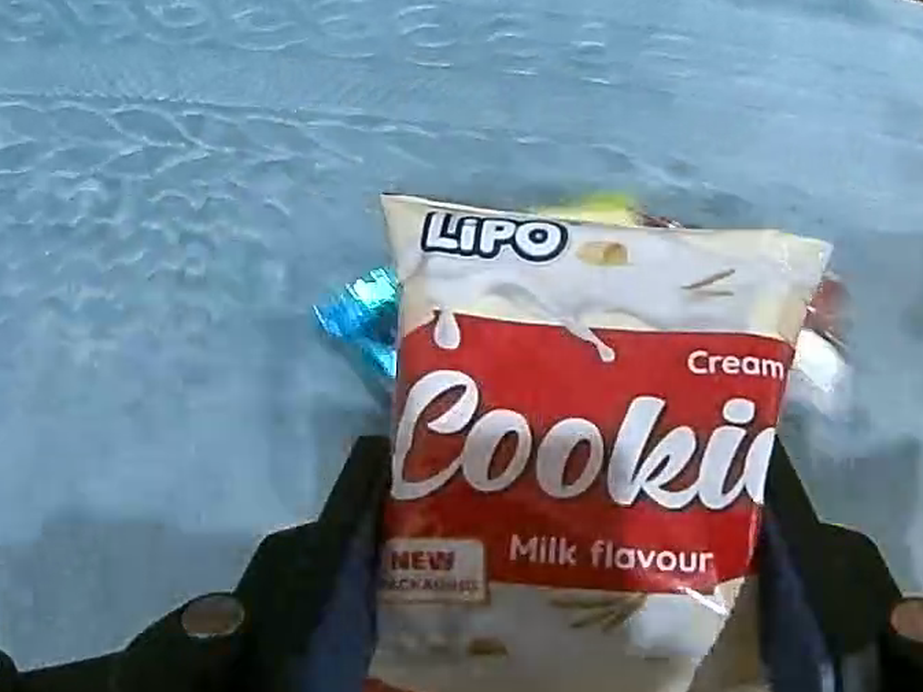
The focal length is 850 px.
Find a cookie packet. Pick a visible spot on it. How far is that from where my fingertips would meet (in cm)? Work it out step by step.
Where the fingertips would meet: at (552, 466), depth ≈ 13.1 cm
Cookie packet: at (594, 378), depth ≈ 10.3 cm
Ahead = object depth - fingertip depth = 10.3 - 13.1 = -2.8 cm
Right of the fingertips ≈ 0.5 cm
Down from the fingertips ≈ -1.9 cm
Straight-line distance = sqrt(ahead^2 + right^2 + down^2) = sqrt((-2.8)^2 + 0.5^2 + (-1.9)^2) = 3.4 cm
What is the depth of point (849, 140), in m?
0.314
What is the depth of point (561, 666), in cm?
9.2
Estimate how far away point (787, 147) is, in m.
0.304
